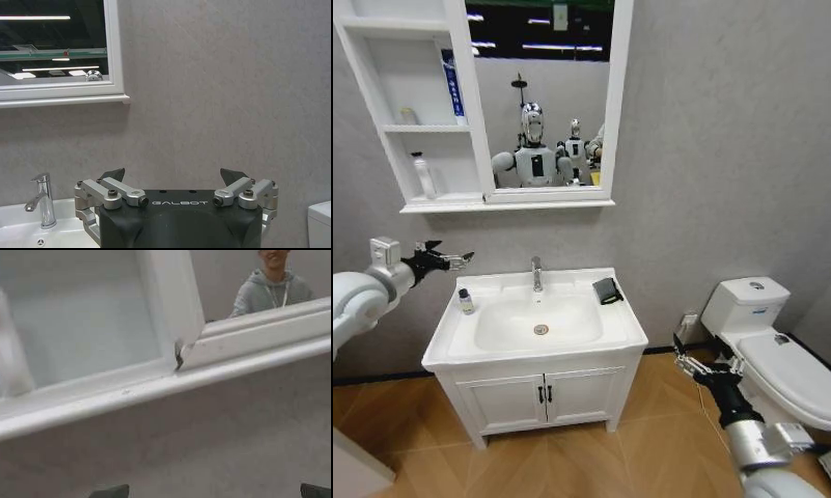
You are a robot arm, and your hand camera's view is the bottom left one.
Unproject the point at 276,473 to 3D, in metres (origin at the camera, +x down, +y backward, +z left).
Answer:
(0.177, -0.632, -0.198)

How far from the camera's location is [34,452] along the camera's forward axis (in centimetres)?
55.0

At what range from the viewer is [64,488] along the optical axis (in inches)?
22.06

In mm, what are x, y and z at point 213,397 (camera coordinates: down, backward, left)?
(40, -603, -81)

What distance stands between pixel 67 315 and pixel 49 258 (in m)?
0.082

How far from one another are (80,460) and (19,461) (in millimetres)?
87

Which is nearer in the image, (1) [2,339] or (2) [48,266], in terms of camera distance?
(1) [2,339]

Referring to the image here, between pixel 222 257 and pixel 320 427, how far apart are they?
1.143 feet

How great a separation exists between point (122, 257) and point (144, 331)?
0.114 metres

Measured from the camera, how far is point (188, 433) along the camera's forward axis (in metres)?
0.596

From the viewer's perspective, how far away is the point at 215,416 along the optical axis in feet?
1.985

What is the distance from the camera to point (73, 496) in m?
0.556

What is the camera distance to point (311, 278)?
0.582m

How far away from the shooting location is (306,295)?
1.871ft

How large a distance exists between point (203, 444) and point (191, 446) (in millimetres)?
21

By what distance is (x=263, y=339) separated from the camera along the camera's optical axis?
50.4 cm

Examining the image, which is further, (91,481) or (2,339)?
(91,481)

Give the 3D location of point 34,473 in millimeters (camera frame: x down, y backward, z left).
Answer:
(148, -551, 193)

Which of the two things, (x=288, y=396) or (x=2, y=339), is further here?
(x=288, y=396)

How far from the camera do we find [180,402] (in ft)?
1.942

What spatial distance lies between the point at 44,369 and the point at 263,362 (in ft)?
1.019
